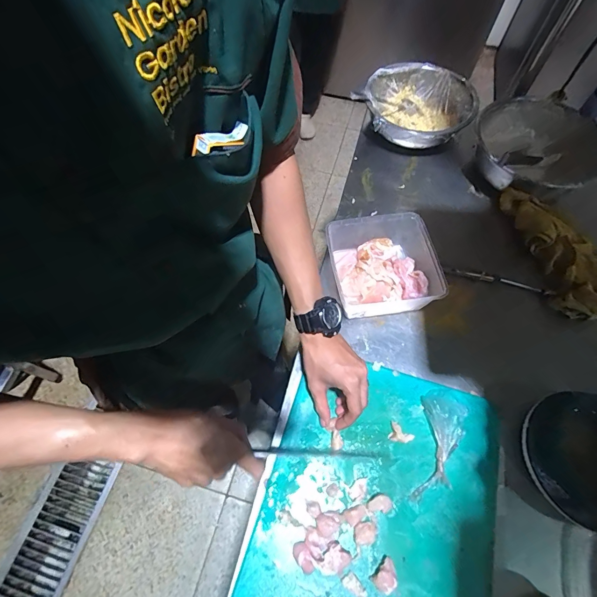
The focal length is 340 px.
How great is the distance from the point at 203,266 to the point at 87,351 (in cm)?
11.7

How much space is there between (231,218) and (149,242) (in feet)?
0.319

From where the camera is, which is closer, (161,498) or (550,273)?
(550,273)

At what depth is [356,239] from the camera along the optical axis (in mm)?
628

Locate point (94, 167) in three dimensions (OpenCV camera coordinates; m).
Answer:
(-0.122, -0.079, 0.201)

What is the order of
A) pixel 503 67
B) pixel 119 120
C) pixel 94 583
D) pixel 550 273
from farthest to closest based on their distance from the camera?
pixel 503 67
pixel 94 583
pixel 550 273
pixel 119 120

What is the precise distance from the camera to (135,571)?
40.96 inches

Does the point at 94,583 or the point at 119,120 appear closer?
the point at 119,120

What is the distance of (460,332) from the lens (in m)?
0.559

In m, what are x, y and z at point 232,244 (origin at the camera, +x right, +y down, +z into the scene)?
(-0.067, -0.056, 0.344)

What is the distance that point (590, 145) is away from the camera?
26.74 inches

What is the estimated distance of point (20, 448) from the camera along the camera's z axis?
303 mm

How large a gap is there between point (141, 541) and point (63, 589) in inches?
9.50

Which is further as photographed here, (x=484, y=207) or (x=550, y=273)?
(x=484, y=207)

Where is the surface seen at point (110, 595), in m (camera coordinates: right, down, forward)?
(-0.565, 0.895, 1.009)

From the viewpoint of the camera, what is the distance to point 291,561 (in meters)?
0.418

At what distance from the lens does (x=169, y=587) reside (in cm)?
102.3

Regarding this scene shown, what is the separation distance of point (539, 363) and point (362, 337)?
33.2 centimetres

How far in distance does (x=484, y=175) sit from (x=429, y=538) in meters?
0.656

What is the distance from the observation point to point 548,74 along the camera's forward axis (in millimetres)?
803

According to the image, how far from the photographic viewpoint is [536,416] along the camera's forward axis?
48.0 cm

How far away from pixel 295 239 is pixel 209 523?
1.093 m

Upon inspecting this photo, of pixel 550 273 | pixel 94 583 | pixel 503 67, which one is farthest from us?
pixel 503 67
